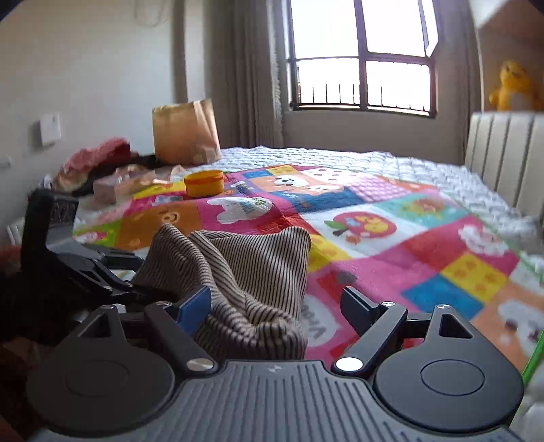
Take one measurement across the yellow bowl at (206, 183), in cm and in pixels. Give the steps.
True size ≈ 11.3 cm
Edges: (185, 187), (223, 180)
Size in the image = √((223 − 185)² + (187 − 180)²) = 39 px
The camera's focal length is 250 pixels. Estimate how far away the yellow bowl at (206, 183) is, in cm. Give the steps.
Depth = focal length × true size / size in the image = 250 × 11.3 / 39 = 72.4 cm
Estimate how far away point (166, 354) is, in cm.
6.3
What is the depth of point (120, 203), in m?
0.700
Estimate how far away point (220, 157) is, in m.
1.293
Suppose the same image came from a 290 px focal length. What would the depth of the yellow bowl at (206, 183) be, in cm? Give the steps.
Depth = focal length × true size / size in the image = 290 × 11.3 / 39 = 84.0 cm
